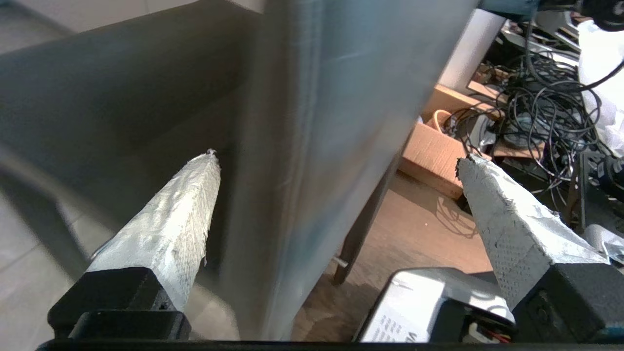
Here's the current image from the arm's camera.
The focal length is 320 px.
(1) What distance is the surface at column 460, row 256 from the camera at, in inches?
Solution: 39.9 in
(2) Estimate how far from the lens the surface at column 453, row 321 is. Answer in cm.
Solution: 55.3 cm
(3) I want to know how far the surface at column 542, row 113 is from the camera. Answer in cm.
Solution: 94.4 cm
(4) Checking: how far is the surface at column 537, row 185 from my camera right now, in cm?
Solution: 91.3 cm
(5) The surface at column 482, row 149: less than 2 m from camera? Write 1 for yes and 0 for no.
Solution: 1
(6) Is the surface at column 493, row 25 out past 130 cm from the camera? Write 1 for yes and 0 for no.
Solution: 0
